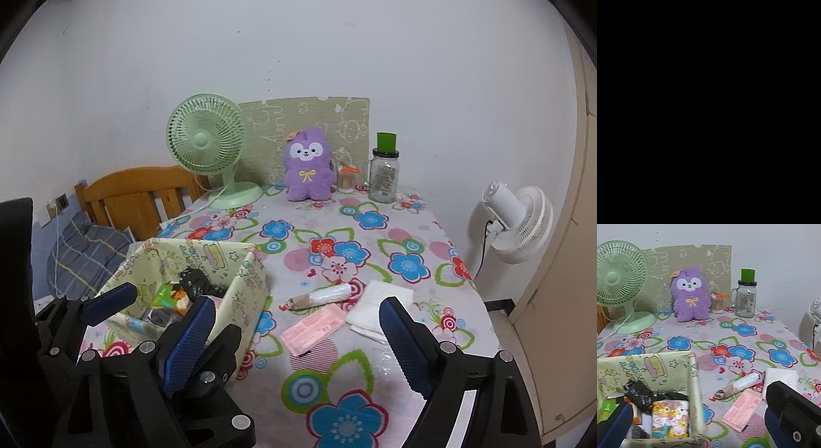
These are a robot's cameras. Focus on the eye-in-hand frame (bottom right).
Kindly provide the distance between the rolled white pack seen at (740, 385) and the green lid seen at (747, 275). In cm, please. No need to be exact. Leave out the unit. 44
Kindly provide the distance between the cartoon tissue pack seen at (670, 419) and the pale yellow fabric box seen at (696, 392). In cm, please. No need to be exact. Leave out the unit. 6
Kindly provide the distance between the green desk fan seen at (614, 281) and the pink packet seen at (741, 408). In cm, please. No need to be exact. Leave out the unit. 47
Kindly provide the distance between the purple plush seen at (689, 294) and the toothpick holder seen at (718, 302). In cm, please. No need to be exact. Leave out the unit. 13
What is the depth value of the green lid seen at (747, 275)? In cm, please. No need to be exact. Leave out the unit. 54
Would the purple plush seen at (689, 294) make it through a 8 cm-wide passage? no
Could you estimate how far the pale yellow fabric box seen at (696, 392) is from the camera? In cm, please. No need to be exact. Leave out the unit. 20
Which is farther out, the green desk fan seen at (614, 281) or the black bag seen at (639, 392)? green desk fan
